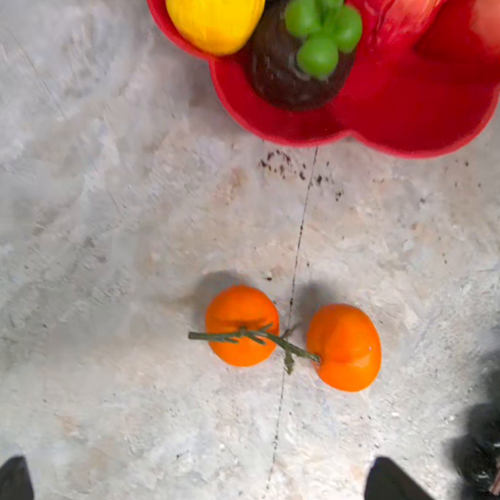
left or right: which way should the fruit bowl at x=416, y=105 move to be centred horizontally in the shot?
left

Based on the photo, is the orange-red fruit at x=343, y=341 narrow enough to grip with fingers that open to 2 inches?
yes

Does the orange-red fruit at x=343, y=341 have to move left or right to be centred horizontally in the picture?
left

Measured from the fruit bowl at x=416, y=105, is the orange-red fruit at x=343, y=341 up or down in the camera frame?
down

